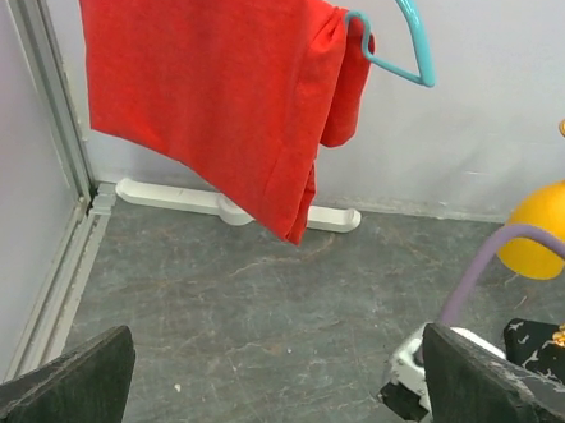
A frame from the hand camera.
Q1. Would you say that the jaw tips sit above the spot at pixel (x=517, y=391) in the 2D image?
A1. Yep.

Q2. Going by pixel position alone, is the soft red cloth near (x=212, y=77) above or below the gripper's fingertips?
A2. In the photo, the soft red cloth near (x=212, y=77) is above the gripper's fingertips.

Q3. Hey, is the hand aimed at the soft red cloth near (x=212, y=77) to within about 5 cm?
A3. nope

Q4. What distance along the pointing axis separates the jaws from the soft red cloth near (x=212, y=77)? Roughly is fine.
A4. Something like 14 in.

